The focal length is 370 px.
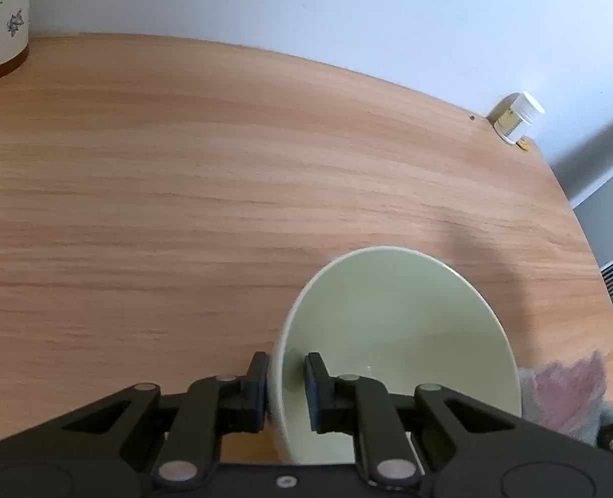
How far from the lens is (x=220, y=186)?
213 mm

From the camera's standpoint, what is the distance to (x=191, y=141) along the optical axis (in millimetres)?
222

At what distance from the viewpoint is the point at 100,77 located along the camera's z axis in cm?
22.1

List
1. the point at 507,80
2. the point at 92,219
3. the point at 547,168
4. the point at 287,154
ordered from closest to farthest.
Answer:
the point at 92,219 < the point at 287,154 < the point at 507,80 < the point at 547,168

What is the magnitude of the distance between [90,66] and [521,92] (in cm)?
47.8

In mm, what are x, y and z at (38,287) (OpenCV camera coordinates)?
(-125, 17, 142)

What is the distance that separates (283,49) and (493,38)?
0.751 ft

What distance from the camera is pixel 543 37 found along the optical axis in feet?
1.040

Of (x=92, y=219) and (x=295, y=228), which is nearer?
(x=92, y=219)

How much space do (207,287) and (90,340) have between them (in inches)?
2.47

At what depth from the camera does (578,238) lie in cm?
39.0

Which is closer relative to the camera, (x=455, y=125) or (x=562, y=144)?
(x=455, y=125)

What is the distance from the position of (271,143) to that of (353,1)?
6.50 inches

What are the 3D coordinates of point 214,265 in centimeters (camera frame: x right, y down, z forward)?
(-4.7, 0.8, 18.6)

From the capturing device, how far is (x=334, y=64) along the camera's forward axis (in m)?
0.341

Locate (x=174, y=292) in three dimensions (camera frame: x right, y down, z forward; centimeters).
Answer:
(-6.3, 2.0, 17.1)

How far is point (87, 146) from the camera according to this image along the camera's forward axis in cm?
19.0

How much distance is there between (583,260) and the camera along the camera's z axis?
14.49 inches

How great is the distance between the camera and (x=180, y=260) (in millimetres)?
180

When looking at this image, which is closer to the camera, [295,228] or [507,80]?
[295,228]

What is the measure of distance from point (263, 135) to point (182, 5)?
0.474 ft

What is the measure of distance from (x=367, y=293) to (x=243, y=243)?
0.240ft

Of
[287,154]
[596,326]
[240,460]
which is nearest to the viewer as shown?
[240,460]
